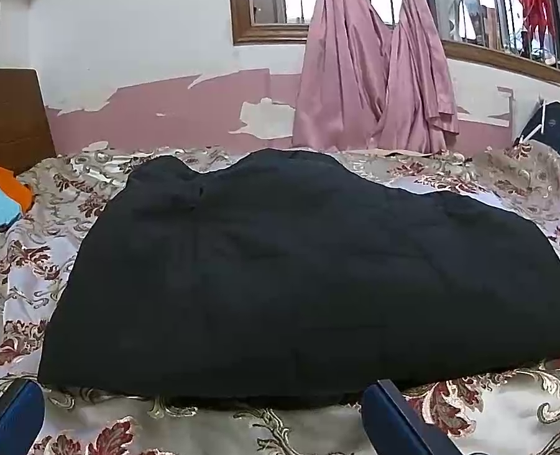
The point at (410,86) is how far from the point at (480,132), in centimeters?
~40.6 centimeters
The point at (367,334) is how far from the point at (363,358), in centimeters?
~1.8 centimeters
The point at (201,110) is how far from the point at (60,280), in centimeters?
~111.4 centimeters
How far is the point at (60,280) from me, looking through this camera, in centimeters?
~53.1 centimeters
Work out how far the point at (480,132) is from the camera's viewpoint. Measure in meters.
~1.505 meters
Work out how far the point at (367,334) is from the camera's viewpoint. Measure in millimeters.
~263 millimeters
